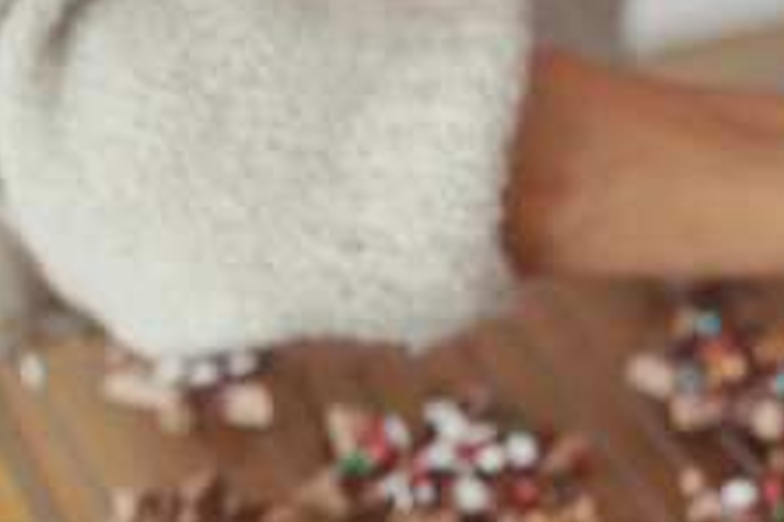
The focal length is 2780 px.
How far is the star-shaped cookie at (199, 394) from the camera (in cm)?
132.8
